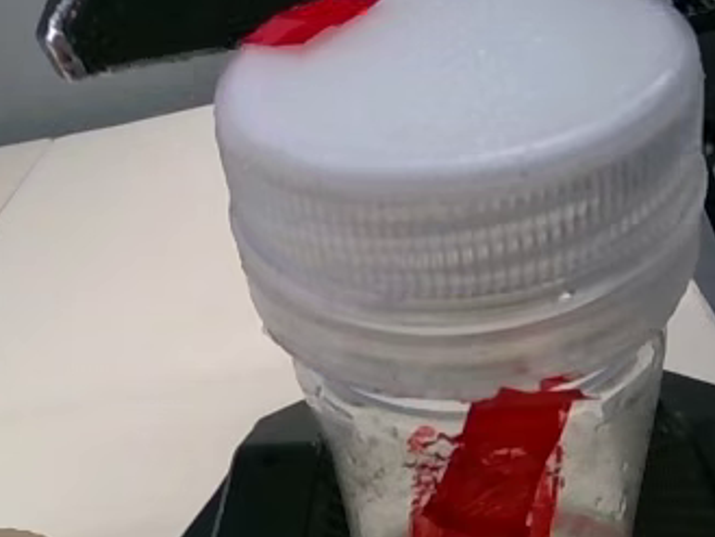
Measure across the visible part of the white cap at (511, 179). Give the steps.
True span ≈ 3.4 cm
Edge pixels: (233, 210), (703, 158)
Span in the image = √((703 - 233)² + (210 - 158)²) = 473 px
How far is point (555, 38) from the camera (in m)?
0.065
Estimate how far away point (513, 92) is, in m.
0.059
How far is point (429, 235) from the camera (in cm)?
5.5
